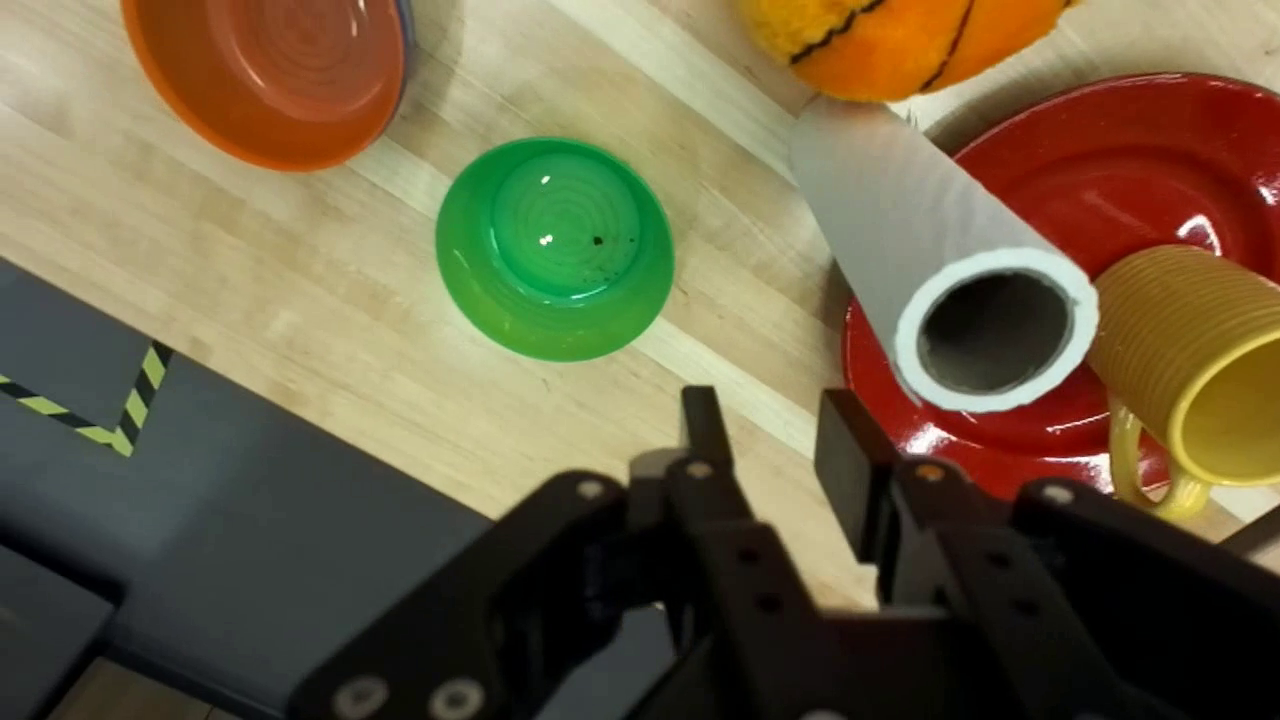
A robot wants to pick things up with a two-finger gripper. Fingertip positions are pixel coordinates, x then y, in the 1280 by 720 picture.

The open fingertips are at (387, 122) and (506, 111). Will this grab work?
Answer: No

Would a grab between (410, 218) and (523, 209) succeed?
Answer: Yes

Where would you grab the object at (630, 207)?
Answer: [[436, 181], [535, 227]]

